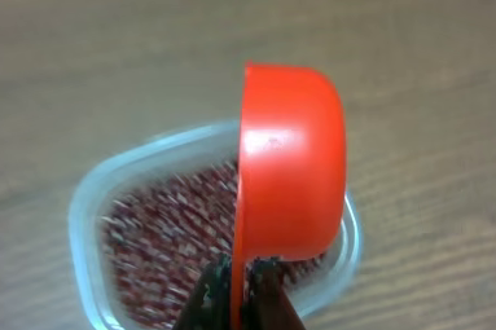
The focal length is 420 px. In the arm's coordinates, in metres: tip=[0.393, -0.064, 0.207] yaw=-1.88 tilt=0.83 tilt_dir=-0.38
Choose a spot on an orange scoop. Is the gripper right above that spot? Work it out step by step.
Orange scoop: at (290, 166)
Going straight down, the gripper lands at: (225, 301)
Error right in the picture ≈ 0.008 m
Error up in the picture ≈ 0.025 m
Picture right, in the arm's axes = (cos(yaw), sin(yaw)) = (cos(-1.88), sin(-1.88)) = (-0.304, -0.953)
Picture up, in the arm's axes = (-sin(yaw), cos(yaw)) = (0.953, -0.304)
Move = error right × picture right + error up × picture up = 0.008 × (-0.304, -0.953) + 0.025 × (0.953, -0.304) = (0.021, -0.015) m
Goal = tip + move = (0.393, -0.064) + (0.021, -0.015) = (0.414, -0.079) m
Distance to move = √(0.021² + (-0.015)²) = 0.026 m
Lined up (within 0.02 m)? 0.026 ≥ 0.02, so no
